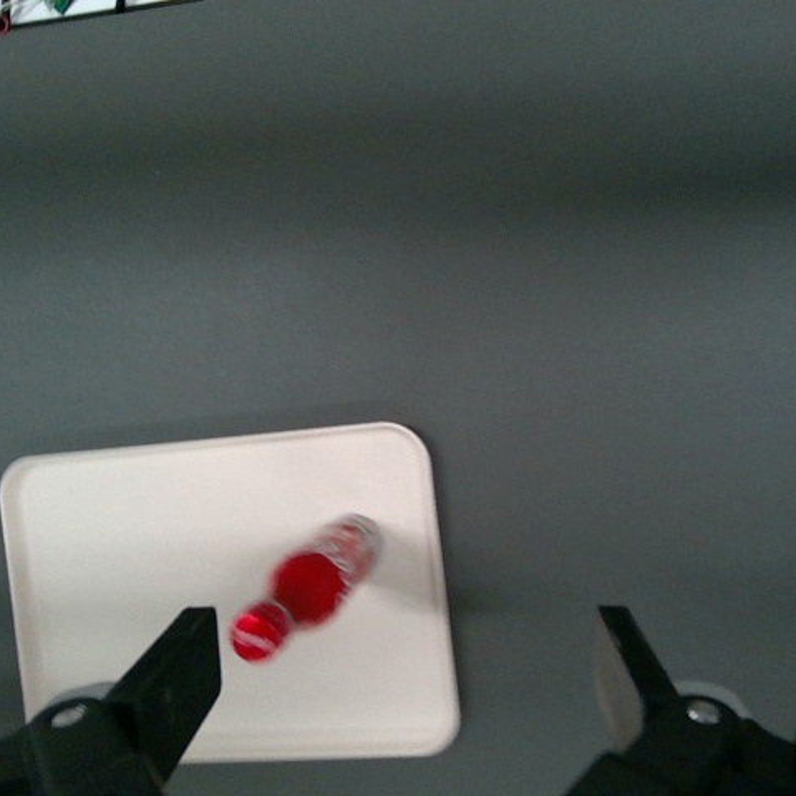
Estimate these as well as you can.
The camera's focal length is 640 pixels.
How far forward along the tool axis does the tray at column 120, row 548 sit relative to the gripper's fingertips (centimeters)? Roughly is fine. Approx. 35 cm.
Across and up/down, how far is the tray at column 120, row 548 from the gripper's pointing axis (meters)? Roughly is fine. Left 0.25 m / down 0.11 m.
